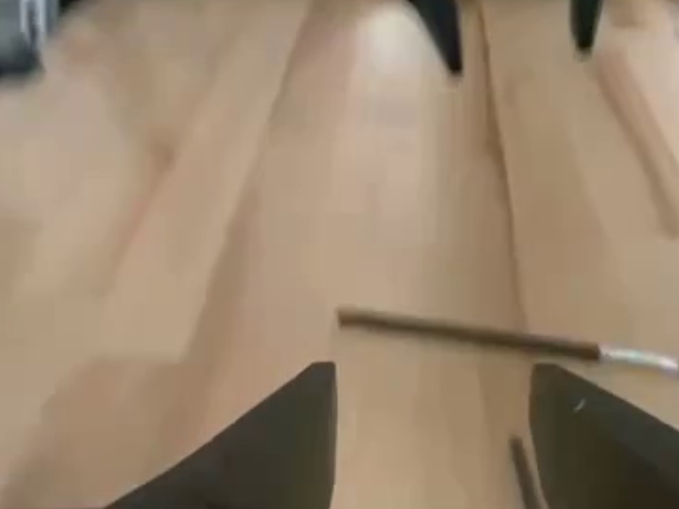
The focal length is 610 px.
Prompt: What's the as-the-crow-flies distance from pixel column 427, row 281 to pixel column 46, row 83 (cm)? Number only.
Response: 31.3

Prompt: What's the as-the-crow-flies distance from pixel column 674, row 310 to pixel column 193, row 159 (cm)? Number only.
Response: 25.6

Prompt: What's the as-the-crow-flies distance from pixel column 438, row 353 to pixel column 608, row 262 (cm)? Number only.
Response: 9.5

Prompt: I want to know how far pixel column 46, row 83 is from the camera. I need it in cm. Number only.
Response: 43.1

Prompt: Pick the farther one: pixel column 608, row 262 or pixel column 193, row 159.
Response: pixel column 193, row 159

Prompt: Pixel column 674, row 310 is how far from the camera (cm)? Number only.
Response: 24.6

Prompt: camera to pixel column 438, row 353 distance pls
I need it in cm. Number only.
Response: 24.0

